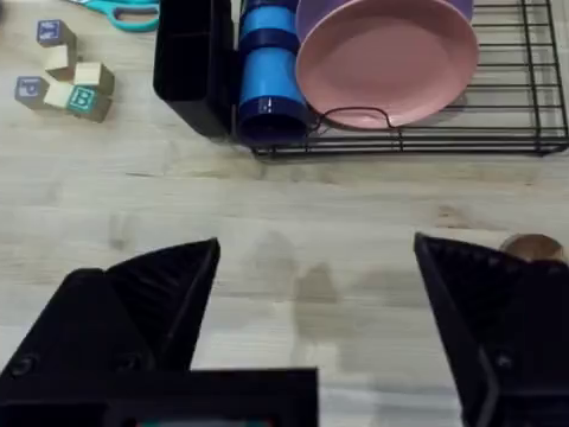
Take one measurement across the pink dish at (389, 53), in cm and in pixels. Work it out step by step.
Actual span ~ 17.4 cm
Opposite edges: (296, 62), (477, 62)
Apparent span = 477 - 296 = 181 px
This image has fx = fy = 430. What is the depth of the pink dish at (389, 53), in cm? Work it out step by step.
Distance = focal length * actual span / apparent span = 430 * 17.4 / 181 = 41.3 cm
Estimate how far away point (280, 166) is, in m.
0.516
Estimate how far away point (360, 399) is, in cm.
45.6
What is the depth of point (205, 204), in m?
0.508
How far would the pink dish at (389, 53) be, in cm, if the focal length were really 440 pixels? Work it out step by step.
Distance = focal length * actual span / apparent span = 440 * 17.4 / 181 = 42.3 cm
